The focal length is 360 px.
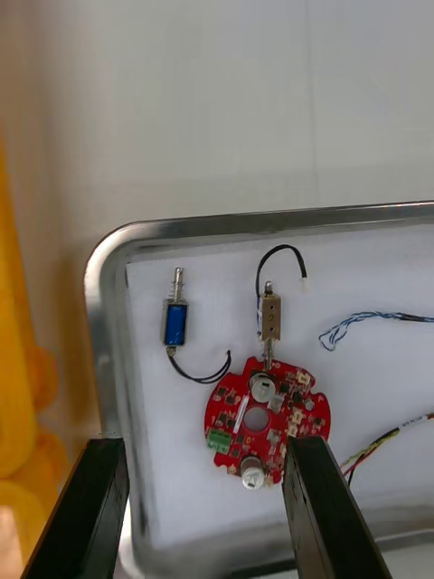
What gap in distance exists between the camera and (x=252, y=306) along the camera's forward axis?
0.26 metres

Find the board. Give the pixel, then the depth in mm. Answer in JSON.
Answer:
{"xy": [264, 419], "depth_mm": 260}

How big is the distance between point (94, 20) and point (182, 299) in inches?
7.41

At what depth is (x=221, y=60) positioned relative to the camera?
0.780ft

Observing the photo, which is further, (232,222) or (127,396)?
(127,396)

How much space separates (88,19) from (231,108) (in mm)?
106

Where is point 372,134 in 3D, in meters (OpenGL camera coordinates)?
(0.121, 0.108, -0.259)

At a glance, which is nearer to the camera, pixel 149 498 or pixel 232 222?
pixel 232 222

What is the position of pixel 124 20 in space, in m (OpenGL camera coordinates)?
(-0.054, 0.168, -0.226)

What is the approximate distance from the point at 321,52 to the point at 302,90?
0.03 m

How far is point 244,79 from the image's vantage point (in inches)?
9.51

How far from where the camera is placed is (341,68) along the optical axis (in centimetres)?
25.1

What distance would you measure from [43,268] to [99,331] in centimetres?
6.2

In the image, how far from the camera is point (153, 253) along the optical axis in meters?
0.24

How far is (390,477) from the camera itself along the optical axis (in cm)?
28.9

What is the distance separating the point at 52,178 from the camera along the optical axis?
231 millimetres

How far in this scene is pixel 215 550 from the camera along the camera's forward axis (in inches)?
10.48

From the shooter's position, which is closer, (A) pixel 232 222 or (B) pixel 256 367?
(A) pixel 232 222
